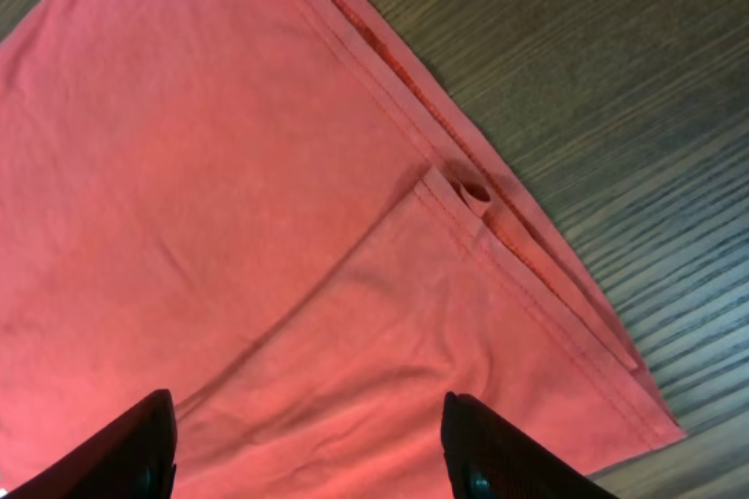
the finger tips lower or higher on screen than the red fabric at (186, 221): lower
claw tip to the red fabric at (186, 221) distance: 180 millimeters
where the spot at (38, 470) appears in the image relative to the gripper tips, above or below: below
